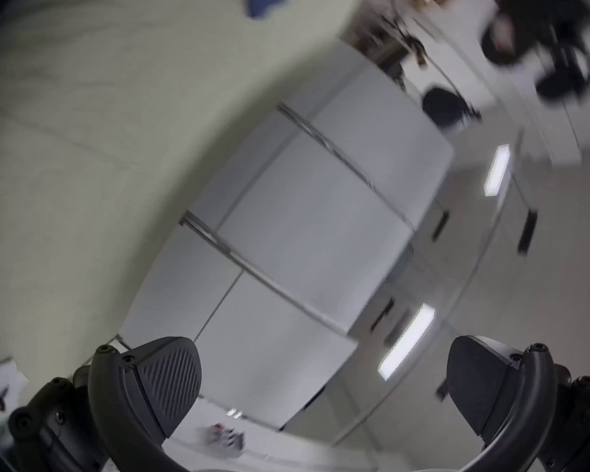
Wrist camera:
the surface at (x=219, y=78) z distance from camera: 0.48 meters
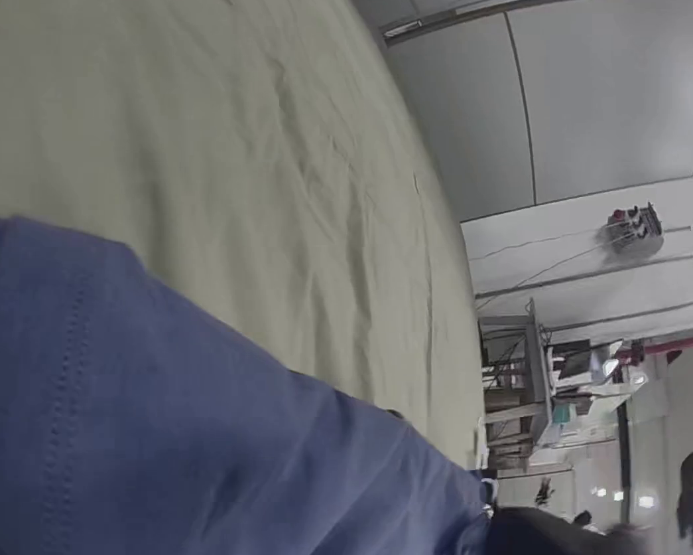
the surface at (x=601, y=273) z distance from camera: 2.30 meters
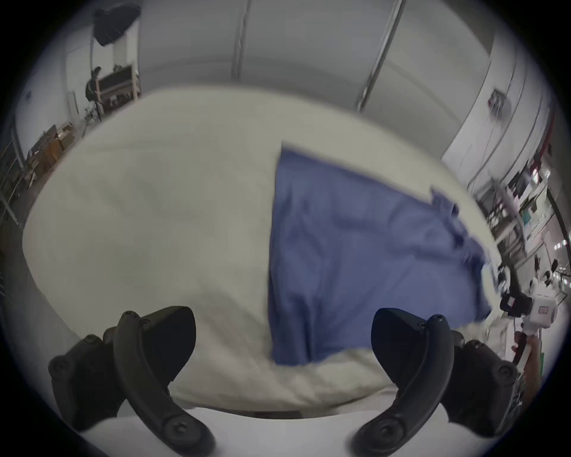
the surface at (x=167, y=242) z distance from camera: 0.17 meters
